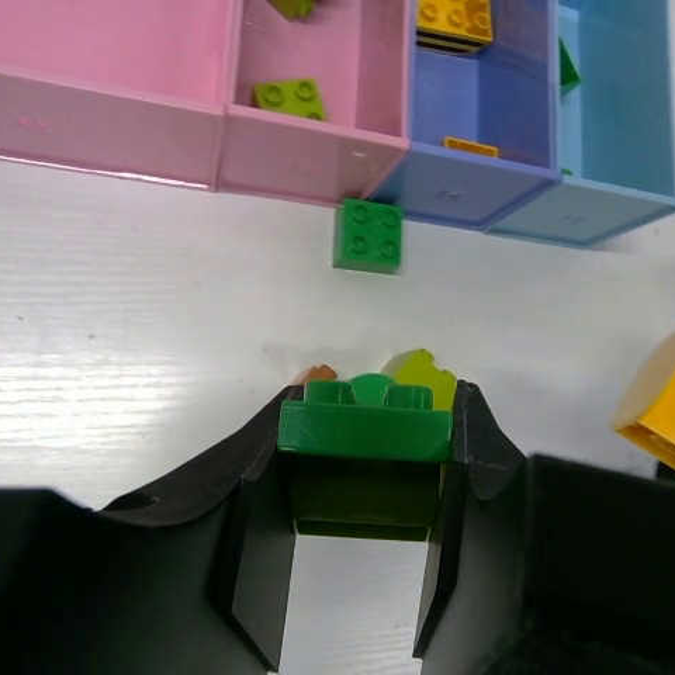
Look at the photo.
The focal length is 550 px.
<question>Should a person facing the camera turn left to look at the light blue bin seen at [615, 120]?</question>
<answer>yes</answer>
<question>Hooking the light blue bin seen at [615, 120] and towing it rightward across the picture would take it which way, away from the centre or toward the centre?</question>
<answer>away from the centre</answer>
